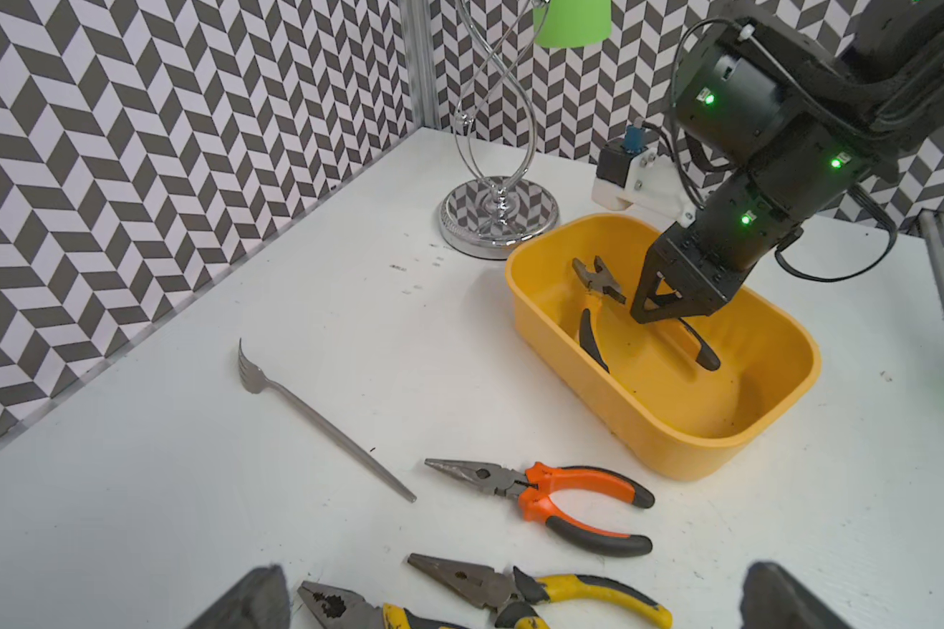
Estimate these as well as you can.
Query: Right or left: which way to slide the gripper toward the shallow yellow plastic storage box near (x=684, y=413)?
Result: right
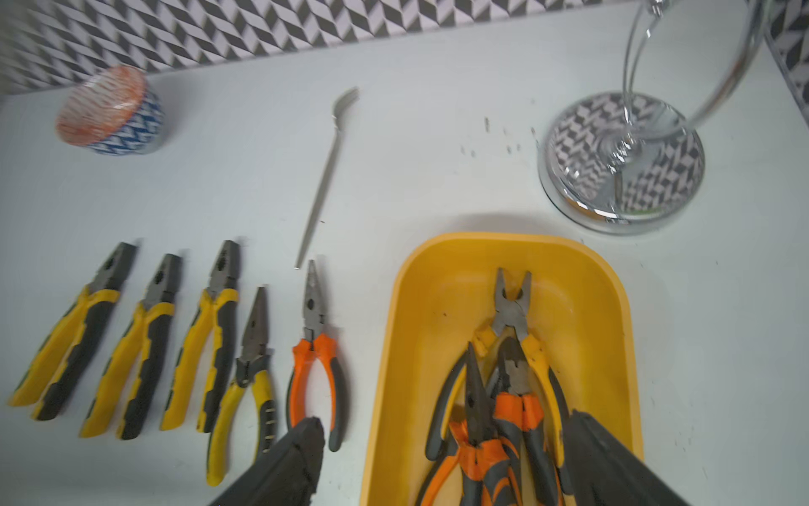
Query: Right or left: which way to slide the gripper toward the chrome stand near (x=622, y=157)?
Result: right
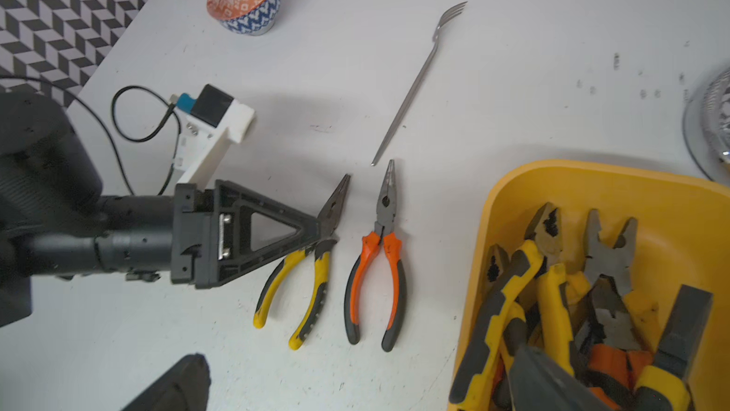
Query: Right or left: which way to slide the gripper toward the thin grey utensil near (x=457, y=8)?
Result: right
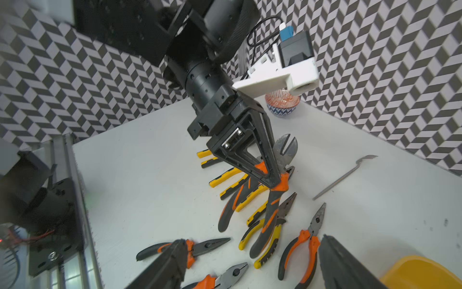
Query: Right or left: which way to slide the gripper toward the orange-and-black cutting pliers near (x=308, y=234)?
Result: right
